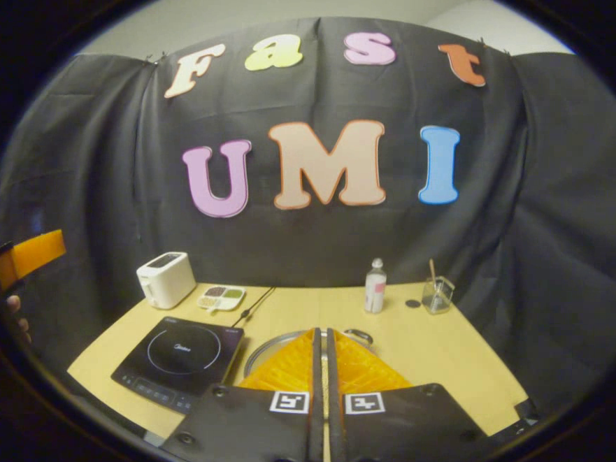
Operator: Depth estimate for the pot near 267,347, please. Use millimeters.
Robot: 424 mm
Operator: what depth is the small bottle near 375,286 at
Use millimeters.
Robot: 603 mm
Operator: The spot at 193,270 is how far from the camera? Use millimeters.
Robot: 789 mm
Operator: Calculate the distance from the wooden table near 466,355 to the divided snack dish near 221,297. Use millimeters.
Robot: 778 mm
Operator: The pot near 267,347 to the spot at 307,352, how far? Use millimeters.
Robot: 393 mm
Operator: Range to the divided snack dish near 221,297? Use millimeters.
Robot: 710 mm
Operator: I'd like to know the distance between the spot at 388,104 and the black induction cooktop near 177,353. Use millimeters.
Robot: 1009 mm
